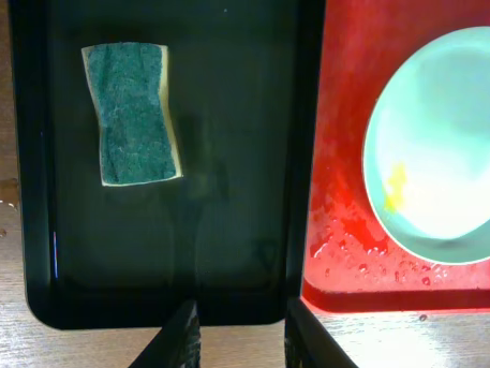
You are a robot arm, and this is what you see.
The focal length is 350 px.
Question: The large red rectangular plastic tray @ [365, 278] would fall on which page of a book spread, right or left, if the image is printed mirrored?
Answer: left

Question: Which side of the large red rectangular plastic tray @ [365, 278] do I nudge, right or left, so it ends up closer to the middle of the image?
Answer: right

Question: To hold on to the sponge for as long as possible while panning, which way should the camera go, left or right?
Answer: left

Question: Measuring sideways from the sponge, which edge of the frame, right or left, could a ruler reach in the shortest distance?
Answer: left

